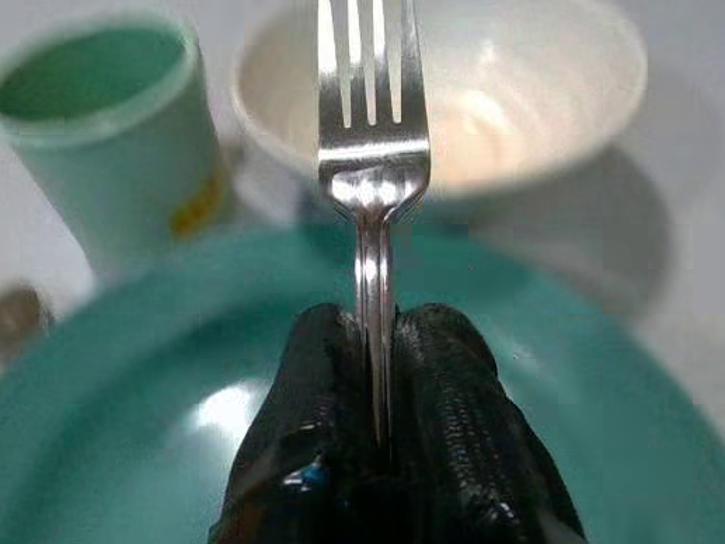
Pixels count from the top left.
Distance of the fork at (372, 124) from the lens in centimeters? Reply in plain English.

That's 13.3 cm.

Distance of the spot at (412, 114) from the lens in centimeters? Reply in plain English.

That's 12.8 cm.

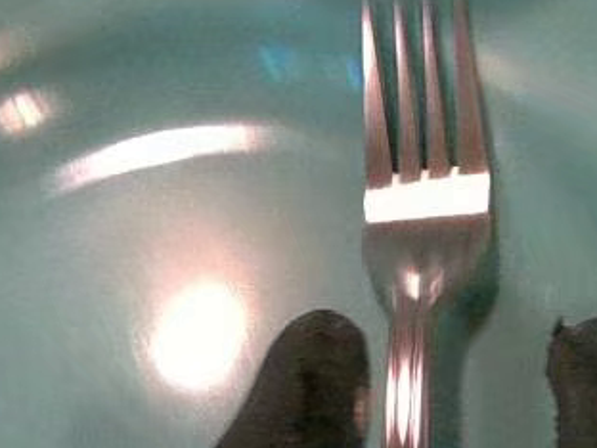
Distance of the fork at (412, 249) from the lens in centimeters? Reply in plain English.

That's 13.8 cm.

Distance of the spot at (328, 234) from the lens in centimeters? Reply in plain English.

That's 14.2 cm.

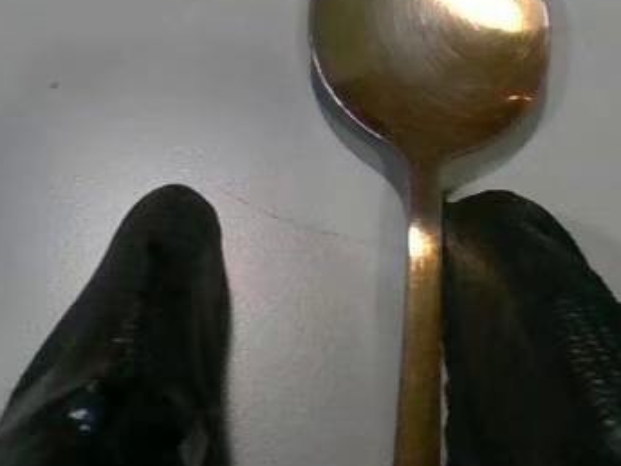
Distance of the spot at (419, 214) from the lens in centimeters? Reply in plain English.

That's 11.1 cm.

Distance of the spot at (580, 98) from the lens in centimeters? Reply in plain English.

That's 11.5 cm.

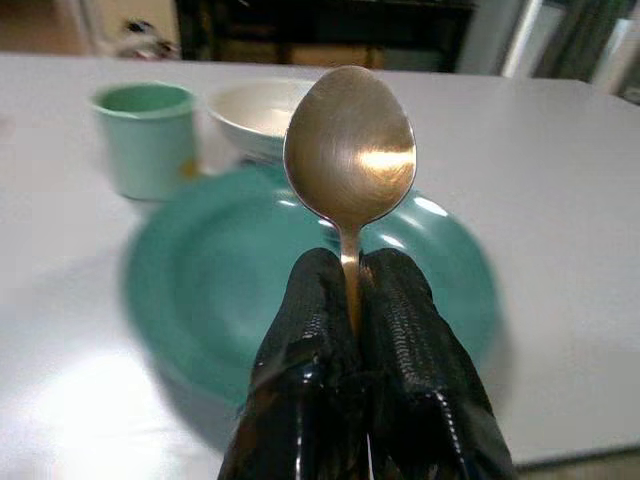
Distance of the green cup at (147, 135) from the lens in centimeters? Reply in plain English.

That's 30.3 cm.

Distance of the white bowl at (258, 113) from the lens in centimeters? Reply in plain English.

That's 42.4 cm.

